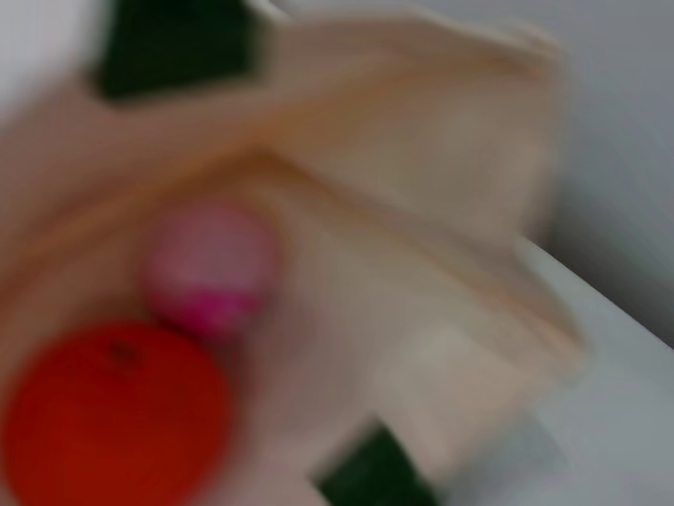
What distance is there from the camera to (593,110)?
320 mm

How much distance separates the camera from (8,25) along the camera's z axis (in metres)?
0.435

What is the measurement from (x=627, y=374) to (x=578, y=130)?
4.96 inches

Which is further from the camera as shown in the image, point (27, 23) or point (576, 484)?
point (27, 23)

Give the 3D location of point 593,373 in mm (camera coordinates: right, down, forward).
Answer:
(116, 55, 299)

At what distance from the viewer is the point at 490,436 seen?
277 millimetres

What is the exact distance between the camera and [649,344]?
1.017ft

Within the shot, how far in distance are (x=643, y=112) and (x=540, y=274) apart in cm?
9.0

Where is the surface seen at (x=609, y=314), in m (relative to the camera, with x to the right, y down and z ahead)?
(0.131, 0.030, 0.318)

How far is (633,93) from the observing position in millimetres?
297

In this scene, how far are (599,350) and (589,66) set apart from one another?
0.135 meters

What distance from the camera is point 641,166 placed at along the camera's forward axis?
31.7cm

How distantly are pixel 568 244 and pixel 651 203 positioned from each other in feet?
0.222

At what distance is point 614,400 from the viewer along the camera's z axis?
29.2 cm

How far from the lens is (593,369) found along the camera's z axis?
30.0cm

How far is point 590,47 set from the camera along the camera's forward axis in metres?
0.301

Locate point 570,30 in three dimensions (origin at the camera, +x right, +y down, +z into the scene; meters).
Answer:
(0.106, -0.106, 0.303)

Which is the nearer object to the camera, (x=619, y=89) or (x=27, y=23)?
(x=619, y=89)

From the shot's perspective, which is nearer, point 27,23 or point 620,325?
point 620,325

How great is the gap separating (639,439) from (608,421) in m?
0.015

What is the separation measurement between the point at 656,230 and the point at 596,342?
0.239 ft
